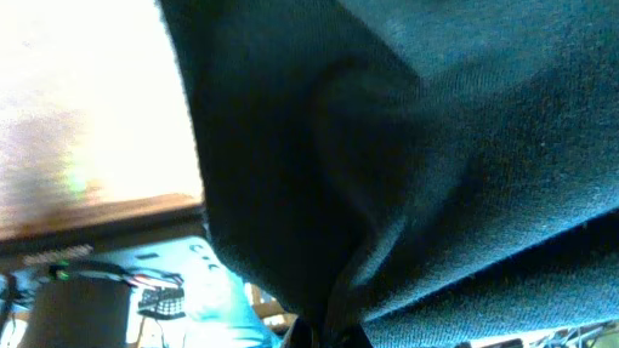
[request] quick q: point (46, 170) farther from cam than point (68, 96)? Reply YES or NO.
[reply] YES
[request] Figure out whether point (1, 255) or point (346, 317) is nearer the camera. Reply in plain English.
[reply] Point (346, 317) is nearer.
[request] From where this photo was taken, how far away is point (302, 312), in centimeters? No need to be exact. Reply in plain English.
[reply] I'd say 9 cm.
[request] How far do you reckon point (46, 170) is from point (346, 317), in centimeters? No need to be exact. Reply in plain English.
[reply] That's roughly 22 cm.
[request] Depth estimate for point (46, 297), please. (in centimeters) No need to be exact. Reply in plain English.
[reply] It's about 26 cm away.
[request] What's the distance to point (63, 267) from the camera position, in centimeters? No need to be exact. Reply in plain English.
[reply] 27 cm.
